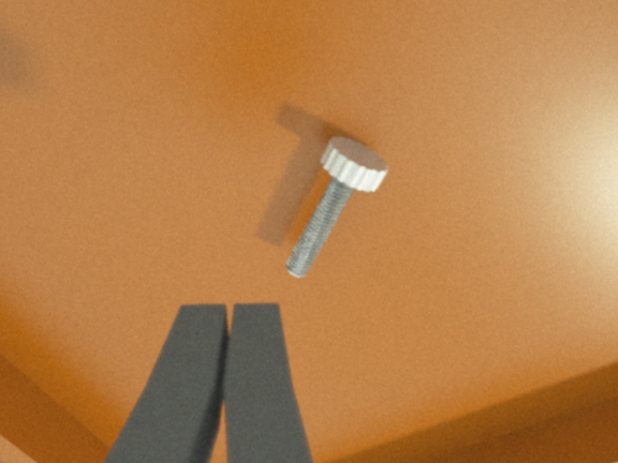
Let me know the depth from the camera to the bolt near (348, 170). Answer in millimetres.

Its depth is about 115 mm.

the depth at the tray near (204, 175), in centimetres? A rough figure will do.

13 cm.

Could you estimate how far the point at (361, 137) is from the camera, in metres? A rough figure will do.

Looks like 0.13 m.

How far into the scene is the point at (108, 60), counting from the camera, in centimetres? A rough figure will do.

Around 11 cm.

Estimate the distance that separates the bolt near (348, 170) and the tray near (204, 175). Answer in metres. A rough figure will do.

Just about 0.04 m.

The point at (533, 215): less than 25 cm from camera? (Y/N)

Y

